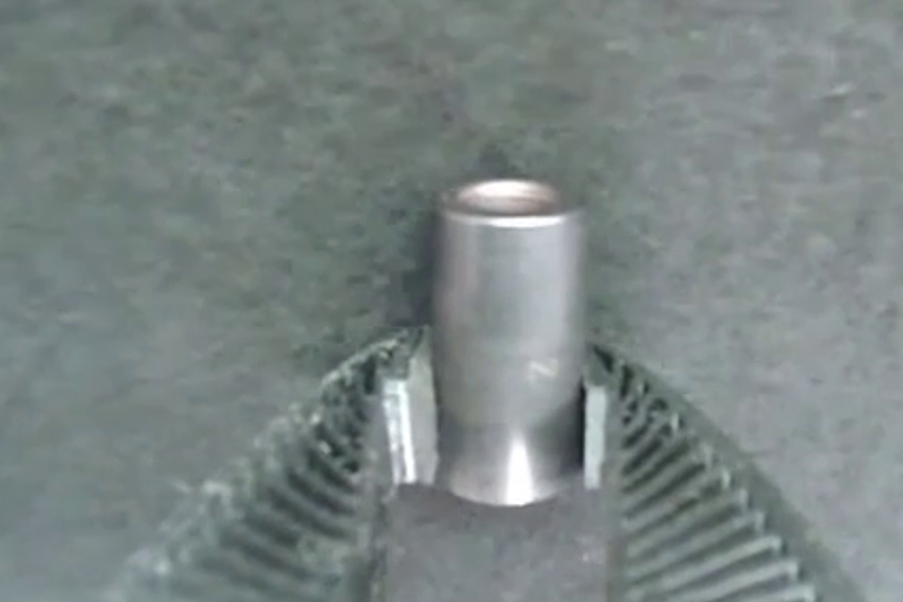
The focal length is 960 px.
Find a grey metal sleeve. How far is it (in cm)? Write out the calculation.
Location: (509, 299)
Endpoints: (508, 179), (508, 505)
Span in pixels = 505 - 179 = 326 px
True span: about 4.3 cm
Distance = focal length * true span / span in pixels = 960 * 4.3 / 326 = 12.7 cm
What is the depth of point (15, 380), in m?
0.144
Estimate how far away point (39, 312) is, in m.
0.141
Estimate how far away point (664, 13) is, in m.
0.129
